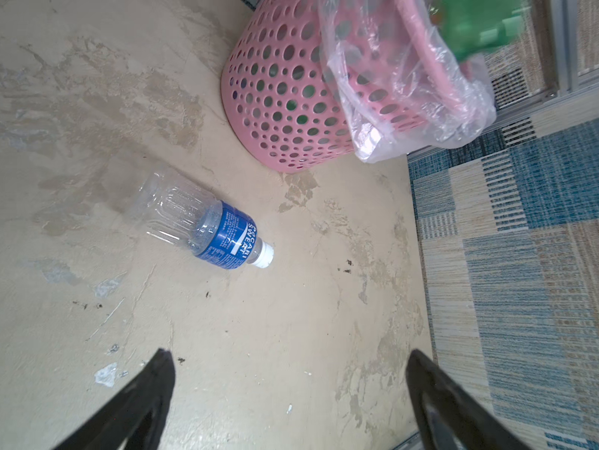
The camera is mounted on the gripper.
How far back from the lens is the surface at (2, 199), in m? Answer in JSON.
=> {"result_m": 0.188}
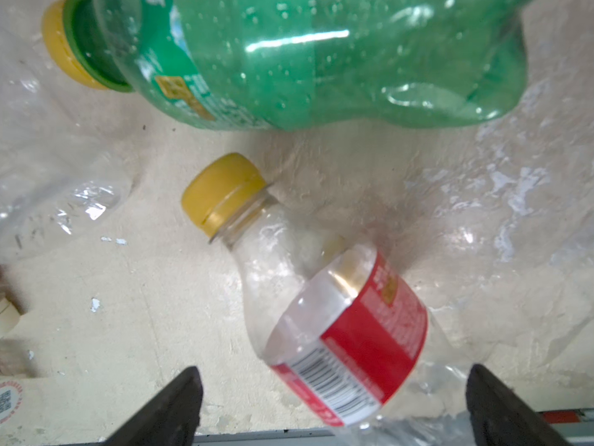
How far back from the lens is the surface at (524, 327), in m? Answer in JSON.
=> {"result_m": 0.128}
